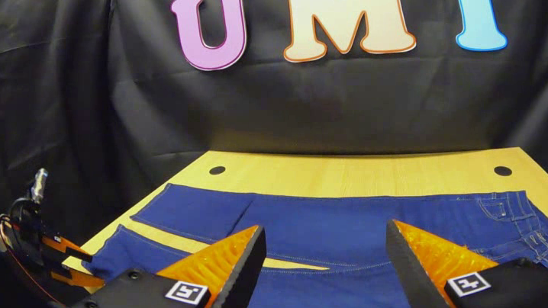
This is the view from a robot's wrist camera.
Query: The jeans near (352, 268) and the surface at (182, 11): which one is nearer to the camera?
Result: the jeans near (352, 268)
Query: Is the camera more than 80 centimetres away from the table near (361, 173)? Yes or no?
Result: no
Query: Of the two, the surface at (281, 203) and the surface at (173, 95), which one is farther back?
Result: the surface at (173, 95)
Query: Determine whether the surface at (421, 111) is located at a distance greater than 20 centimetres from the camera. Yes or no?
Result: yes
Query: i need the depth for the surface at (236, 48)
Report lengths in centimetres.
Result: 62.5 centimetres
